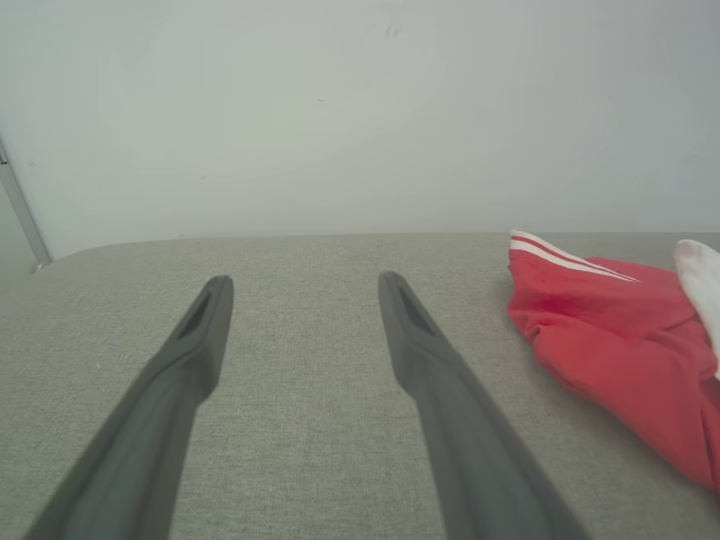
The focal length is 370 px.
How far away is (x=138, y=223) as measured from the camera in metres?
0.65

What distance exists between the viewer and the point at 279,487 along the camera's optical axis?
7.96 inches

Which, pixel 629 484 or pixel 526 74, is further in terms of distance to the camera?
pixel 526 74

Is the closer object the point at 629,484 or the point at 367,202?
the point at 629,484

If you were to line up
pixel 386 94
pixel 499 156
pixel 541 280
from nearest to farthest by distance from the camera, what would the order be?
pixel 541 280, pixel 386 94, pixel 499 156

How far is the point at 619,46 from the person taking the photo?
1.859ft

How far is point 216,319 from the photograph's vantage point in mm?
85

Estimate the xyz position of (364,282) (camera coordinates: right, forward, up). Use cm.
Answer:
(0.4, 37.7, -1.2)

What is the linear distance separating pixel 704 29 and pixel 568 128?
237 millimetres

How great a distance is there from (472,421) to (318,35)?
0.60 meters

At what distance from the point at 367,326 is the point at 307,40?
17.90 inches

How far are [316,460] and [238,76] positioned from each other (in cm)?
55.3

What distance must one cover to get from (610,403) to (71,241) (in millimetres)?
840

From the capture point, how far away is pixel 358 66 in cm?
55.3

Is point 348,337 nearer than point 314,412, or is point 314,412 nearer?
point 314,412

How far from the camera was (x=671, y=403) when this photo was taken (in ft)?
0.69

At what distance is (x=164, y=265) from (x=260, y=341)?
201 mm

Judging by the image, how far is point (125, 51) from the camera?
0.51m

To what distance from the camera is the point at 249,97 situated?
56.1 centimetres

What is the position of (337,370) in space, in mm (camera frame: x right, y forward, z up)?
(-17, 271, -74)

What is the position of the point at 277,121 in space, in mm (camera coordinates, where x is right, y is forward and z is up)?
(-135, 581, 243)

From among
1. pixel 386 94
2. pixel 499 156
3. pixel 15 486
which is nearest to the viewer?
pixel 15 486

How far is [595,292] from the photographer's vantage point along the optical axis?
0.27 meters
